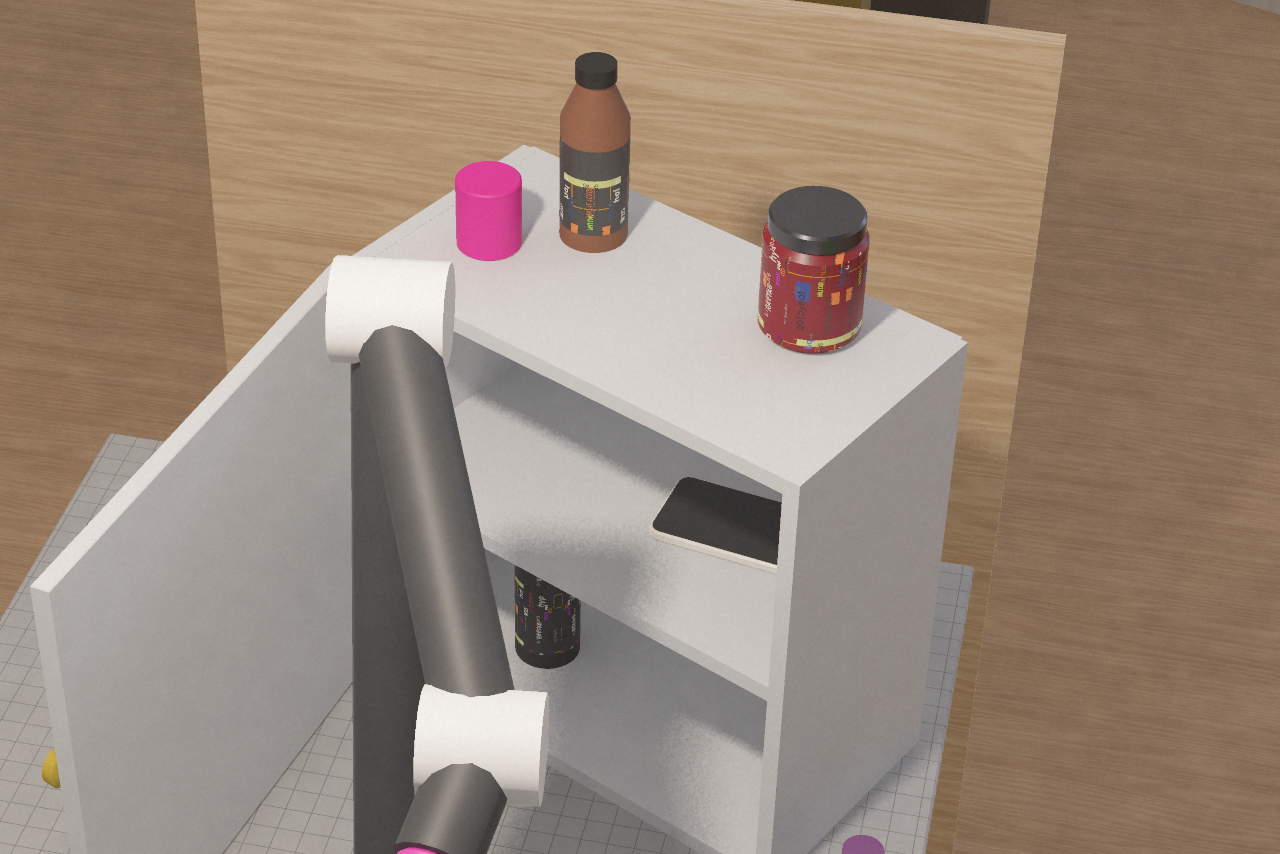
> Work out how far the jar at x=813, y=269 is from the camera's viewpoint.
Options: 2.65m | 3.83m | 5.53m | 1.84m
1.84m
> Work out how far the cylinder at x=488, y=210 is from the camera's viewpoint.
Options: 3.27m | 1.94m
1.94m
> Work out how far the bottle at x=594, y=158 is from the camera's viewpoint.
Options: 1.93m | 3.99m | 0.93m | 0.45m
1.93m
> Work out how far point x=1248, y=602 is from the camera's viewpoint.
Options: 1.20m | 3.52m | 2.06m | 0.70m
3.52m
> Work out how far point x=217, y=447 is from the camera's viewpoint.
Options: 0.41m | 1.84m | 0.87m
1.84m
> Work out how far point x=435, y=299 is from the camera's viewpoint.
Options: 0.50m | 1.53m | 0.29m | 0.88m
1.53m
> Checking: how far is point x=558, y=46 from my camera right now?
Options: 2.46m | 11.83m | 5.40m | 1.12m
2.46m
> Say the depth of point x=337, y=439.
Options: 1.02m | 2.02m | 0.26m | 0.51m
2.02m
